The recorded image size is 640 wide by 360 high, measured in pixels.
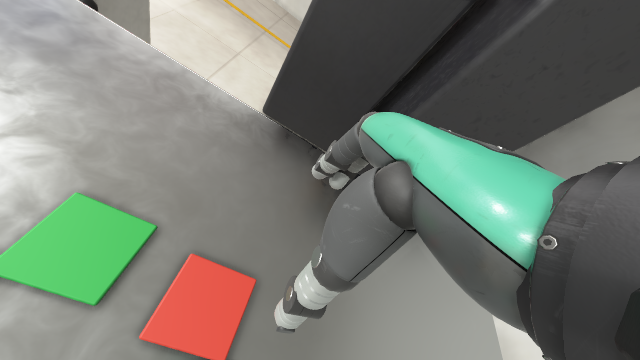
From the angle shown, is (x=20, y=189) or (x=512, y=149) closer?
(x=20, y=189)

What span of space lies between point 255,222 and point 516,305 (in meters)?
0.485

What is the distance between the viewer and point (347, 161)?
19.3cm

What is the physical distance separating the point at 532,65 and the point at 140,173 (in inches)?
57.49

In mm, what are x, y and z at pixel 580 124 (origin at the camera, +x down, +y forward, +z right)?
(-390, 1608, 1830)

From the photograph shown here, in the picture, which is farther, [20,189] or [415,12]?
[415,12]

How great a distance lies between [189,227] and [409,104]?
1346 millimetres

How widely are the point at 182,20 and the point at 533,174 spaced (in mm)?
2628

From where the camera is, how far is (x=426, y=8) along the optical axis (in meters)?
1.161

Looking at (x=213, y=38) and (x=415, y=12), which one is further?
(x=213, y=38)

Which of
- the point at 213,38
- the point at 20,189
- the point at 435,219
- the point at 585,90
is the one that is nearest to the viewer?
the point at 435,219

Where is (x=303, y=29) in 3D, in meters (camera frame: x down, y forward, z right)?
(-0.891, 1.355, -0.098)

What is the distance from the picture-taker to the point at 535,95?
3.519ft

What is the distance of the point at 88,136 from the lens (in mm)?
420

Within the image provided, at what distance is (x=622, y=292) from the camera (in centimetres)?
3.9

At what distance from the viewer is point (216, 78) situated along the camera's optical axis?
1.821 m

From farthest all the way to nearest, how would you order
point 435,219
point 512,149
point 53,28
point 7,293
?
1. point 512,149
2. point 53,28
3. point 7,293
4. point 435,219

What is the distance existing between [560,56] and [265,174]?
4.239 ft

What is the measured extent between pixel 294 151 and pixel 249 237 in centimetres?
28.8

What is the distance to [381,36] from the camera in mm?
1292

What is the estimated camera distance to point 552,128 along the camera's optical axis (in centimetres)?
116.5

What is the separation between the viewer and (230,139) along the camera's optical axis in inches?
22.66

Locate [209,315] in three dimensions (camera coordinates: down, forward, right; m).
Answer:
(0.222, 0.376, -0.181)
